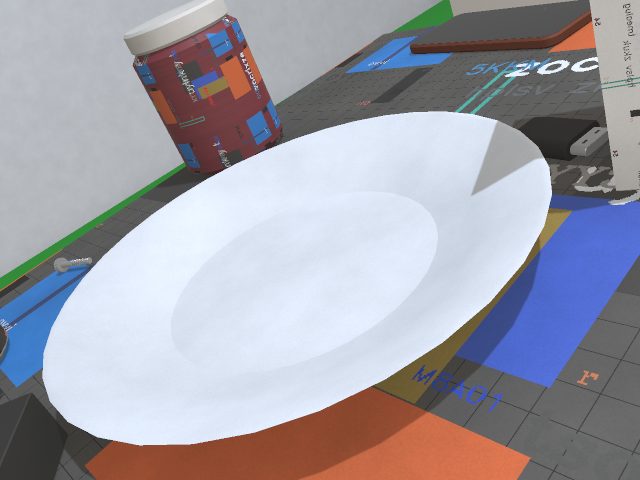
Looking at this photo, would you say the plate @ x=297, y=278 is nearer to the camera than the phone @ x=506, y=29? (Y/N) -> Y
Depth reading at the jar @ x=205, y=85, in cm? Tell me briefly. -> In this image, the depth of the jar @ x=205, y=85 is roughly 39.3 centimeters.
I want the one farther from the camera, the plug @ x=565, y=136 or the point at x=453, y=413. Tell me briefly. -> Of the plug @ x=565, y=136 and the point at x=453, y=413, the camera is farther from the plug @ x=565, y=136.
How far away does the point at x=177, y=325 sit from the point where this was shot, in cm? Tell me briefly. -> In this image, the depth of the point at x=177, y=325 is roughly 26.8 centimeters.
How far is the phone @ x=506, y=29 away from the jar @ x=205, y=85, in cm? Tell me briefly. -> A string stretched from the phone @ x=506, y=29 to the jar @ x=205, y=85 would measure 22.8 centimeters.
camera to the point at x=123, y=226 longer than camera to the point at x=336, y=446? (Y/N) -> Y
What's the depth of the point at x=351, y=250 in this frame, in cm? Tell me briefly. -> The point at x=351, y=250 is at a depth of 26.7 centimeters.
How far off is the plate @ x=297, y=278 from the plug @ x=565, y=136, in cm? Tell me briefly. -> Going straight from the plug @ x=565, y=136 to the plate @ x=297, y=278 covers 13.8 centimeters.
